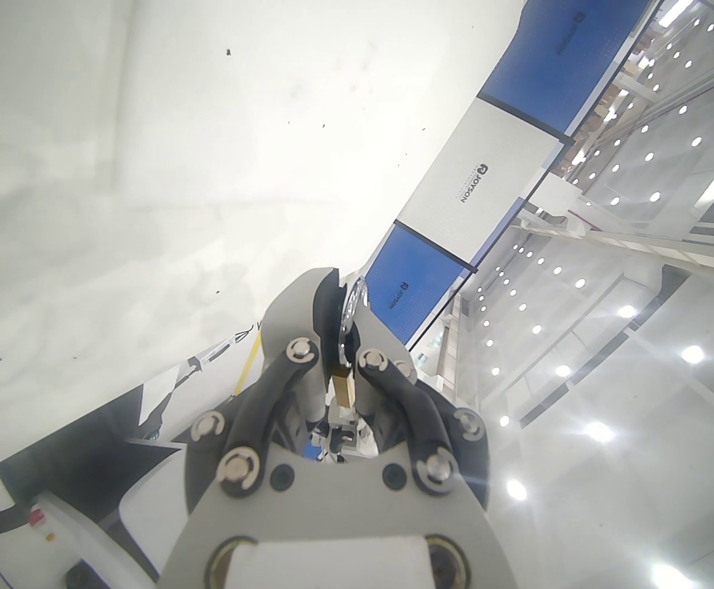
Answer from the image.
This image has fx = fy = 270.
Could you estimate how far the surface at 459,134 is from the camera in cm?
Roughly 259 cm.

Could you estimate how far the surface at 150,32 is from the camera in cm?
Roughly 9 cm.

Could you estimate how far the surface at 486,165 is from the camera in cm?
Roughly 256 cm.

